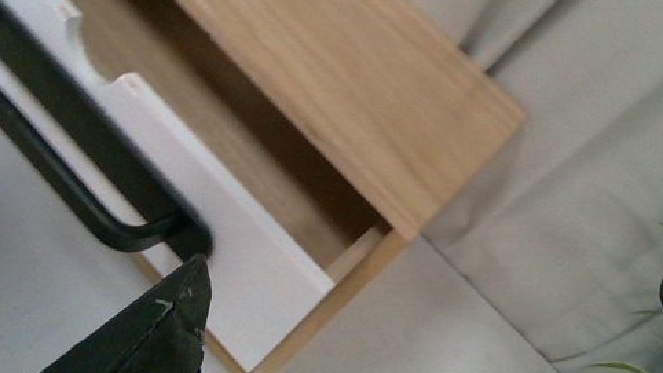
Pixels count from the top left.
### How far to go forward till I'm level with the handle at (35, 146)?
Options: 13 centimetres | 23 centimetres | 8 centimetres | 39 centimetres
13 centimetres

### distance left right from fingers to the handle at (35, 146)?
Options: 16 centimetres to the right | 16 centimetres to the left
16 centimetres to the left

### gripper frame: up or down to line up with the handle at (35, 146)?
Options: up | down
down

